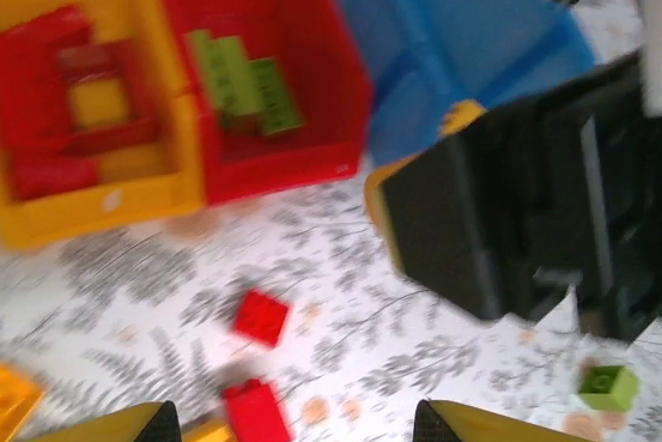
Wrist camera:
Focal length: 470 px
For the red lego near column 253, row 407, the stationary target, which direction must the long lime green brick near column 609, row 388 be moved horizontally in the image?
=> left
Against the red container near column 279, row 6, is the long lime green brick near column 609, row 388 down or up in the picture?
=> down
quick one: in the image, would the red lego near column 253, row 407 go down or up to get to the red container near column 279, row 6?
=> up
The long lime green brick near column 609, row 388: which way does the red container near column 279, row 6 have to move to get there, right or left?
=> right
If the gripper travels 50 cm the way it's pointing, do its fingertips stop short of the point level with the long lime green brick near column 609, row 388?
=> no
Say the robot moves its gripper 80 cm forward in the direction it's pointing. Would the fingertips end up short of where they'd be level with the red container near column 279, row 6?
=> no
